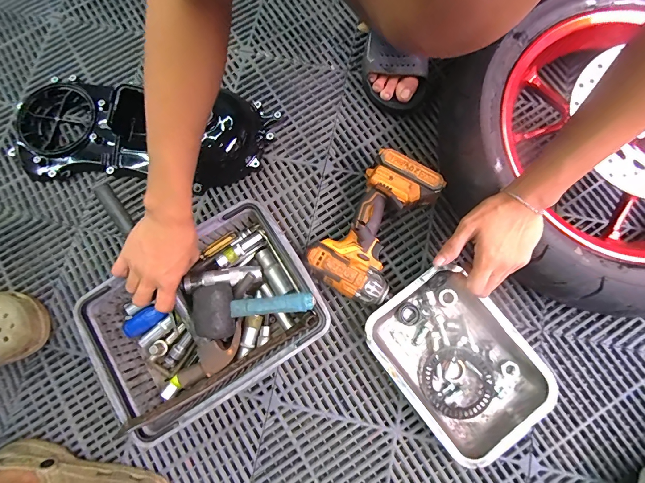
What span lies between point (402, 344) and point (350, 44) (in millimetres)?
561

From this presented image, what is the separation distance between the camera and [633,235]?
544mm

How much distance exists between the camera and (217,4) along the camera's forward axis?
11.59 inches

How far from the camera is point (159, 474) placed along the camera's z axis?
49.1cm

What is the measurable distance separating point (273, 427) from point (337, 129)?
0.513m

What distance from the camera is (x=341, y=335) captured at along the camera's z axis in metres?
0.529

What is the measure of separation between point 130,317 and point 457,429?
0.541m

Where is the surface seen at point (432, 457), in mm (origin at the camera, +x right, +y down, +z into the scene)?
(168, 331, 495)

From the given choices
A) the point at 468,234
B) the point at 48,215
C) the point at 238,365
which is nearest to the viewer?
the point at 468,234

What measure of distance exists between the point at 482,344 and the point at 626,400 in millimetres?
234

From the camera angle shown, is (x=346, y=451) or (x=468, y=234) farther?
(x=346, y=451)

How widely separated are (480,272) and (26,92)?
34.09 inches

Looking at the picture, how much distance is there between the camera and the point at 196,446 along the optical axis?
1.639ft

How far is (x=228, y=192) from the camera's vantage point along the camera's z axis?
1.901 ft

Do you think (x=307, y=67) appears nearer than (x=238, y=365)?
No

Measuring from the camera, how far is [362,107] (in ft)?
1.968

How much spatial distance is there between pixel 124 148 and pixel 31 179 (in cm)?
18.5

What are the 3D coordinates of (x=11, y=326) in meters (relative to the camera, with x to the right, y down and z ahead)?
(-0.470, 0.129, 0.489)

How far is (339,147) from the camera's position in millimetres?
586

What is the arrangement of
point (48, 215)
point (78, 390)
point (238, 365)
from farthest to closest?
point (48, 215) > point (78, 390) > point (238, 365)

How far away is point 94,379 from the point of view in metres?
0.522

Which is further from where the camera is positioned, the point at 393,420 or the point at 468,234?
the point at 393,420

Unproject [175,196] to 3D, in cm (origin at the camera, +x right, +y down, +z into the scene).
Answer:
(-17.7, -5.4, 39.1)
